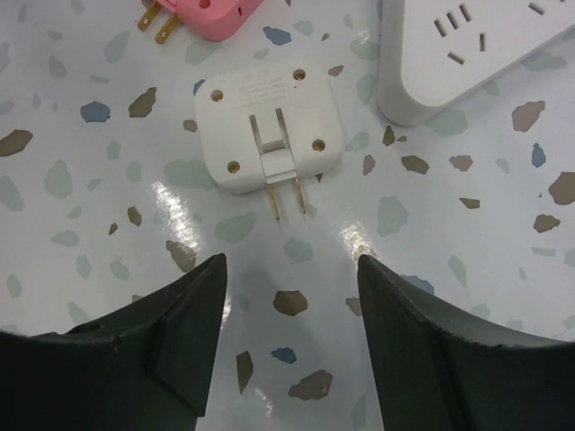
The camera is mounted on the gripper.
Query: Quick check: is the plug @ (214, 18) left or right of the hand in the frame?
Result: left
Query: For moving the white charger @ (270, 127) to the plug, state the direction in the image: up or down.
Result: up
